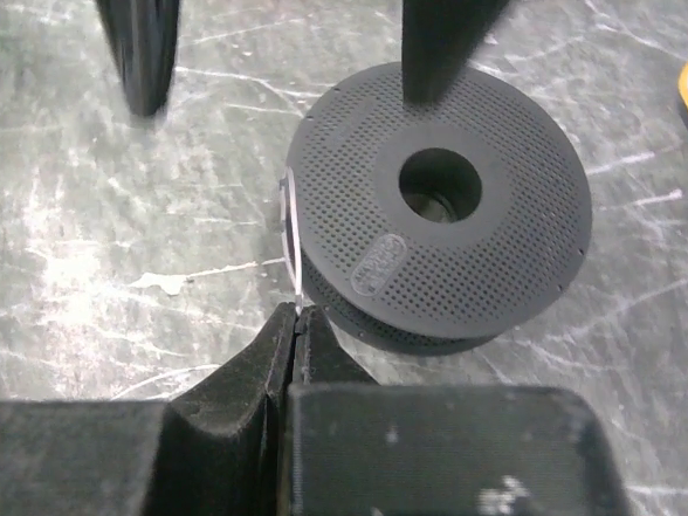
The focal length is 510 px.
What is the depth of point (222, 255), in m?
0.368
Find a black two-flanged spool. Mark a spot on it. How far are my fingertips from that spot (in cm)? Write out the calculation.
Where the fingertips would meet: at (301, 316), depth ≈ 14.9 cm
Black two-flanged spool: at (445, 197), depth ≈ 37.5 cm
Forward = object depth - fingertip depth = 37.5 - 14.9 = 22.6 cm
Right of the fingertips ≈ 9.7 cm
Down from the fingertips ≈ -6.0 cm
Straight-line distance = √(forward² + right² + down²) = √(22.6² + 9.7² + (-6.0)²) = 25.3 cm
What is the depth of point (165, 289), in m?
0.356
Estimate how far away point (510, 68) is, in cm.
45.3
